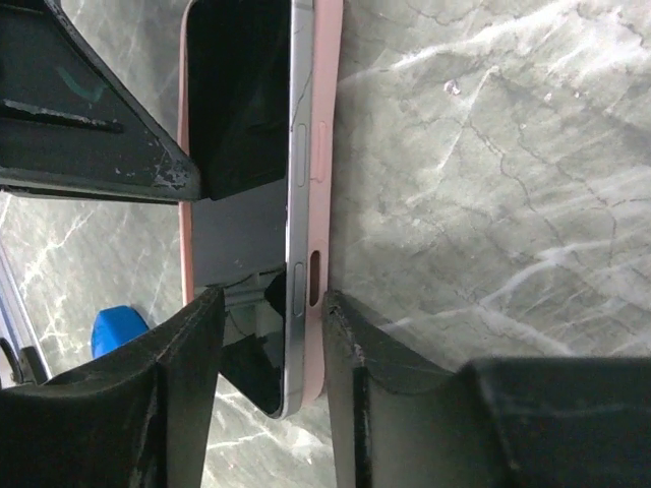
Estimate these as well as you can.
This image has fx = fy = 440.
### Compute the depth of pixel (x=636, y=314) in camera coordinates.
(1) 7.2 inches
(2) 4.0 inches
(2) 4.0 inches

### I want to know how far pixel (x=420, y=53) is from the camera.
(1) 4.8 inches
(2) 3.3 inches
(1) 4.8 inches

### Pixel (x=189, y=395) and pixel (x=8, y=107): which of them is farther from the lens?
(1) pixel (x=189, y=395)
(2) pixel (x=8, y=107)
(2) pixel (x=8, y=107)

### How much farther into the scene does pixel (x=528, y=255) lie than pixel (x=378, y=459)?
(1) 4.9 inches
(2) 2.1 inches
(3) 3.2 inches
(2) 2.1 inches

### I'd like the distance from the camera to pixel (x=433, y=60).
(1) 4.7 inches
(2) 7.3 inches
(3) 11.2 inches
(1) 4.7 inches

